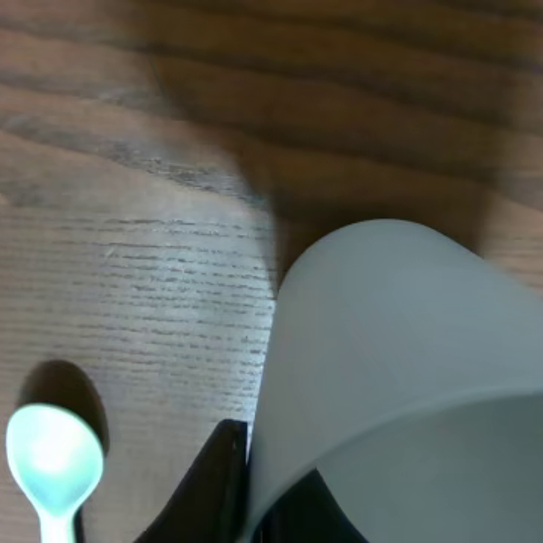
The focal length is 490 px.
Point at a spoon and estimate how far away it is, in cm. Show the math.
Pixel: (53, 447)
Opposite edges: (12, 473), (101, 473)
Apparent size = 101 - 12 = 89 px
Real size ≈ 3.1 cm
Distance = focal length × real size / apparent size = 490 × 3.1 / 89 = 17.1 cm
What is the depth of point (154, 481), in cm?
18.6
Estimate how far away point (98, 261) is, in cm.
14.4
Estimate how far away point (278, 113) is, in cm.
12.4
